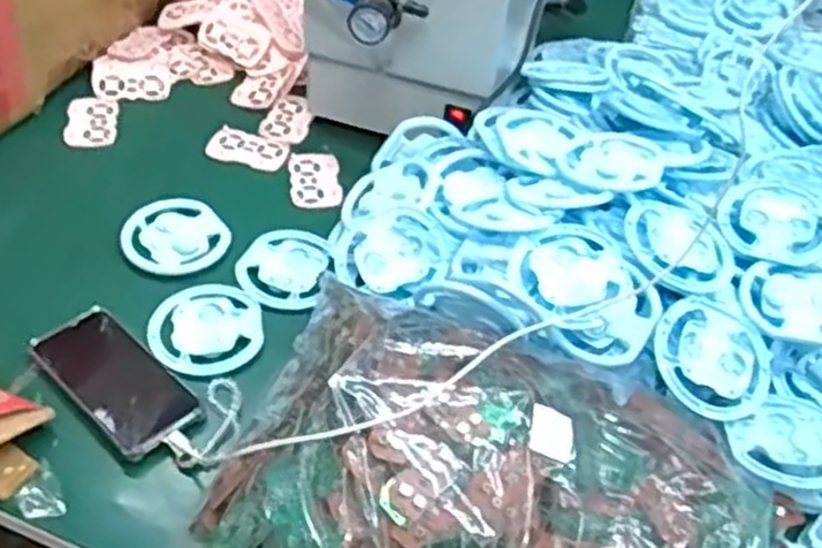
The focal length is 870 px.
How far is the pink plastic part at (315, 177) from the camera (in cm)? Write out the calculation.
Endpoints: (289, 190), (343, 190)
Real size ≈ 6.1 cm
Apparent size = 343 - 289 = 54 px
Distance from the camera = focal length * real size / apparent size = 870 * 6.1 / 54 = 98.3 cm
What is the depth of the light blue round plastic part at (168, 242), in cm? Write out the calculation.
Endpoints: (118, 237), (232, 237)
Real size ≈ 11.7 cm
Apparent size = 232 - 118 = 114 px
Distance from the camera = focal length * real size / apparent size = 870 * 11.7 / 114 = 89.3 cm
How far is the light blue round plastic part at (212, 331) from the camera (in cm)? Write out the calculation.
Endpoints: (146, 332), (264, 333)
Real size ≈ 11.0 cm
Apparent size = sqrt((264 - 146)^2 + (333 - 332)^2) = 118 px
Distance from the camera = focal length * real size / apparent size = 870 * 11.0 / 118 = 81.1 cm
